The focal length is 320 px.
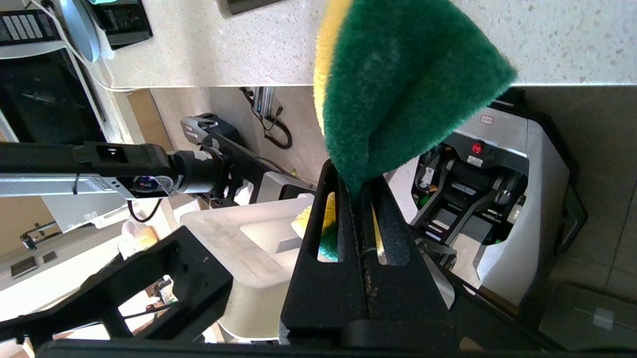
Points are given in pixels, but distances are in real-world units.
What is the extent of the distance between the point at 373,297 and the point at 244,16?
448 millimetres

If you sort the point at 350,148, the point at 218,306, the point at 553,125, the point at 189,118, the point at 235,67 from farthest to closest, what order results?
the point at 189,118 > the point at 553,125 > the point at 235,67 > the point at 218,306 > the point at 350,148

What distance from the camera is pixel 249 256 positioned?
307 millimetres

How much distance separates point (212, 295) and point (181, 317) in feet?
0.094

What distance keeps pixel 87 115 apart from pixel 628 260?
1.931 meters

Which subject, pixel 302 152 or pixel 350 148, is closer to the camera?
pixel 350 148

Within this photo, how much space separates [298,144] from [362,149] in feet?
5.743

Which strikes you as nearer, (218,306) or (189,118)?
(218,306)

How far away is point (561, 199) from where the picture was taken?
83.0 centimetres

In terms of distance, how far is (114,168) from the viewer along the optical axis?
0.487 metres

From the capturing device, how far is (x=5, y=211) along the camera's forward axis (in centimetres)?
249.8

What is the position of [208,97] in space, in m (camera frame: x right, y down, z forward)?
(-0.839, -0.611, 2.404)

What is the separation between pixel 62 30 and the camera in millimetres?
1059

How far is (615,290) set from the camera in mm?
1009

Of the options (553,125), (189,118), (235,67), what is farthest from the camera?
(189,118)

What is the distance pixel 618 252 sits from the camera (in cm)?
96.8

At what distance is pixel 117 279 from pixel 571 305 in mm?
1333

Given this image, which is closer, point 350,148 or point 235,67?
point 350,148

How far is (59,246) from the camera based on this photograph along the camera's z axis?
2817 millimetres

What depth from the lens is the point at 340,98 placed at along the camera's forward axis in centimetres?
9.0

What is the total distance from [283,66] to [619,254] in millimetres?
1188

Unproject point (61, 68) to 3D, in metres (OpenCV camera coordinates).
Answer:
(-0.919, -0.388, 1.123)

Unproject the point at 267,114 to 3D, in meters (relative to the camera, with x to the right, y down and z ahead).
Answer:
(-0.313, -0.384, 1.929)
